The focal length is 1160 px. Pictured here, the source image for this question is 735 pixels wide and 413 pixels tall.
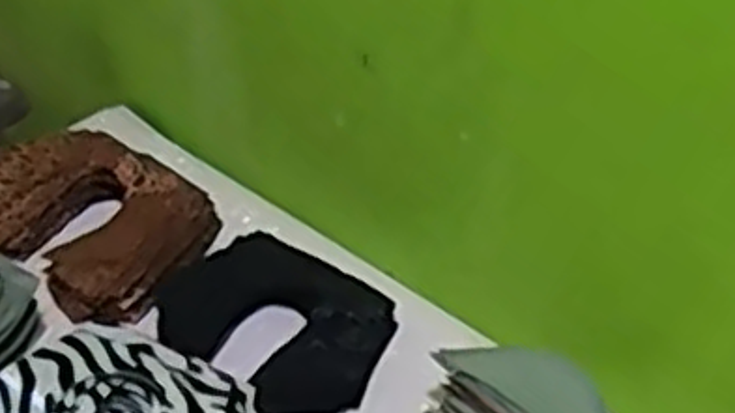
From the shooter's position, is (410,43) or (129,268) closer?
(410,43)

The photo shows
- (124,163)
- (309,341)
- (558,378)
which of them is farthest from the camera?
(124,163)

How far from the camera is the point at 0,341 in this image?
28.99 inches

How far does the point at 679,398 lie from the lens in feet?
2.29

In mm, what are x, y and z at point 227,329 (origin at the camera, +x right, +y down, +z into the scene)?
(-98, 87, 809)

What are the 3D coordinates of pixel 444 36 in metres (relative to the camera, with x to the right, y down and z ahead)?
(0.048, -0.105, 0.718)

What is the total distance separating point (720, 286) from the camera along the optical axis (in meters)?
0.66

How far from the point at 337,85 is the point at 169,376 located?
0.23 metres

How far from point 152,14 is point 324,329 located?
0.32 m

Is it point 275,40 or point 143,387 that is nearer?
point 143,387

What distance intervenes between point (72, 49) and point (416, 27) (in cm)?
43.7

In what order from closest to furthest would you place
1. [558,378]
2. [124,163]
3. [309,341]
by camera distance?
1. [558,378]
2. [309,341]
3. [124,163]

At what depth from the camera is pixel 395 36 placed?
745mm

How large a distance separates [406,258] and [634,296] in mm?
196

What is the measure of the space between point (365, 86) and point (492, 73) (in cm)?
11.0

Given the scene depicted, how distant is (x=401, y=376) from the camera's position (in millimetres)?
776

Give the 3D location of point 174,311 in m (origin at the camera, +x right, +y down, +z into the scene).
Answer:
(-0.136, 0.074, 0.818)

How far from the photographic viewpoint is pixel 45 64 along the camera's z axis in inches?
42.82

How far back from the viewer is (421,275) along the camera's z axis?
2.744 feet

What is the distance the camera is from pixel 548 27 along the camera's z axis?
2.196 feet

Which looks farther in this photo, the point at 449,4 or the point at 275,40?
the point at 275,40

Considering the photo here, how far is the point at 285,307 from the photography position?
81.4cm
